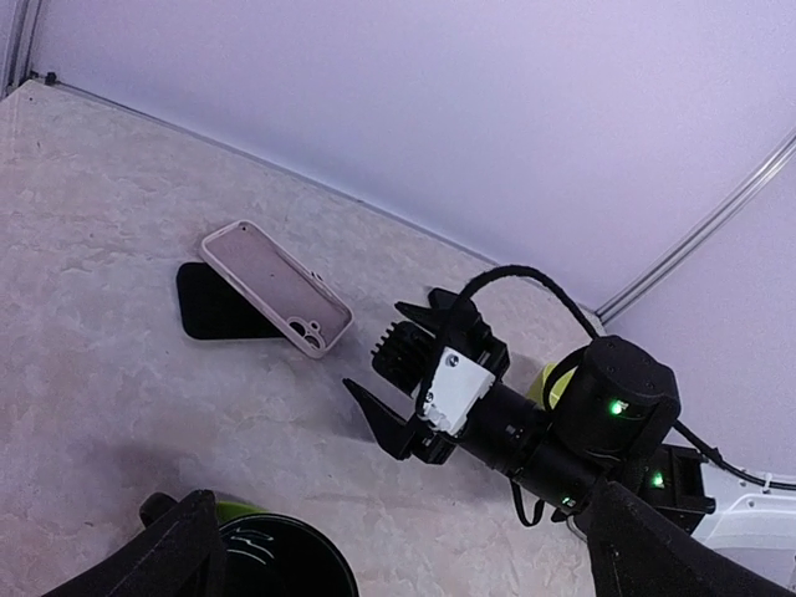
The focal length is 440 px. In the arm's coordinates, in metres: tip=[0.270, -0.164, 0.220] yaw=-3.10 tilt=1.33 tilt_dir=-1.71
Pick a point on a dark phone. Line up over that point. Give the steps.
Dark phone: at (217, 314)
Where the gripper would land: (206, 590)
Offset right in the image ≈ -0.043 m (measured parallel to the ground, though from here the point appears right of the landing spot)
Offset up in the image ≈ 0.214 m
Image right, in the arm's axes = (cos(yaw), sin(yaw)) = (cos(-3.10), sin(-3.10)) = (-0.999, -0.042)
Image up, in the arm's axes = (-sin(yaw), cos(yaw)) = (0.042, -0.999)
Move = offset right · image right + offset up · image up = -0.043 · (-0.999, -0.042) + 0.214 · (0.042, -0.999) = (0.052, -0.212) m
Target = tip + move = (0.270, -0.164) + (0.052, -0.212) = (0.322, -0.376) m
Distance to move = √(0.052² + (-0.212)²) = 0.218 m
Lined up already (within 0.02 m)? 0.218 ≥ 0.02, so no
